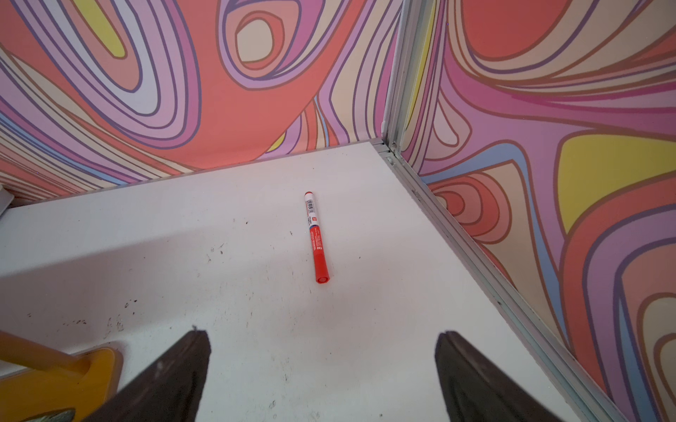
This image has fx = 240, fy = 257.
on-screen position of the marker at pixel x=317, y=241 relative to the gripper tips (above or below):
Above.
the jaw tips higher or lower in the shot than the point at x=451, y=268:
Lower.
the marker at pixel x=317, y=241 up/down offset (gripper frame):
0.09 m down.
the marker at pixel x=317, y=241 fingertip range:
0.22 m.
